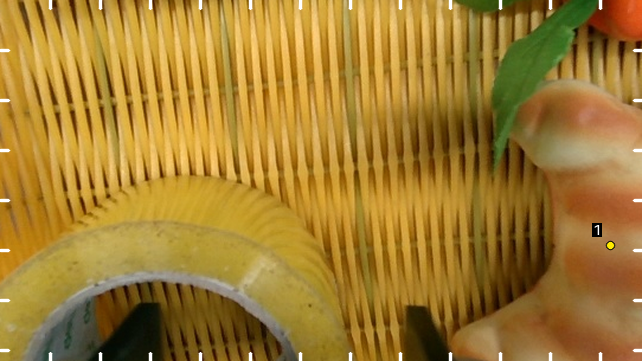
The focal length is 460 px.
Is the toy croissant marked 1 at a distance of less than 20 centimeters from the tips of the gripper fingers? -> yes
